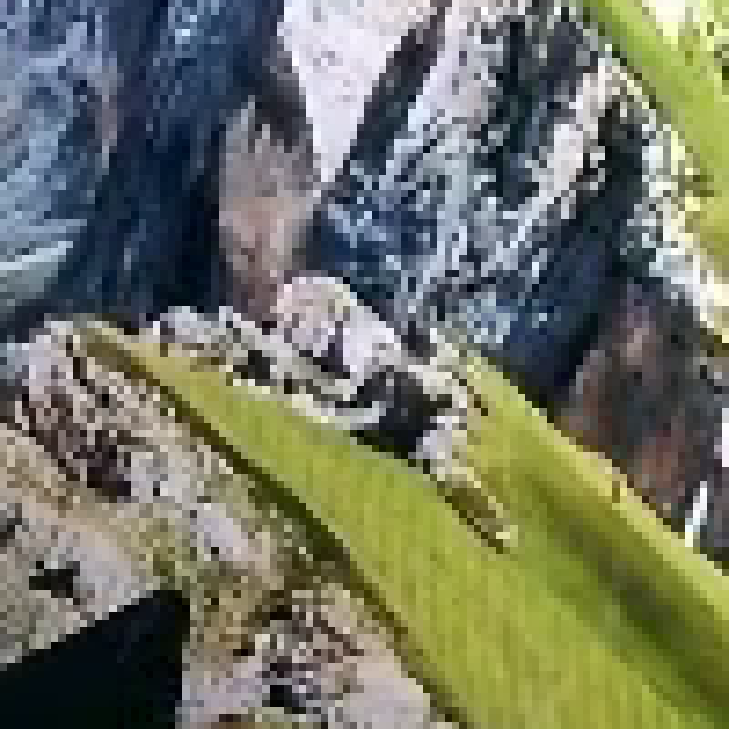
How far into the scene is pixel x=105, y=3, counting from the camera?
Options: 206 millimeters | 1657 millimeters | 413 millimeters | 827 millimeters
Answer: 413 millimeters
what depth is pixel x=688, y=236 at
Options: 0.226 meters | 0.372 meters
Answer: 0.372 meters
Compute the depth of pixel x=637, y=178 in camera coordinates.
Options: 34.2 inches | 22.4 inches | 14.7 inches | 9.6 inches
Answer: 14.7 inches
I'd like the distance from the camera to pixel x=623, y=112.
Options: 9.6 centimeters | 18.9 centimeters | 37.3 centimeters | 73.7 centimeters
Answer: 37.3 centimeters
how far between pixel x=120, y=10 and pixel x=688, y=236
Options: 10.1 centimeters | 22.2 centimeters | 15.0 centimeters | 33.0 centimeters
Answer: 15.0 centimeters
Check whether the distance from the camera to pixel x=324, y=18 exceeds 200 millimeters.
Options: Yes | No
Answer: Yes
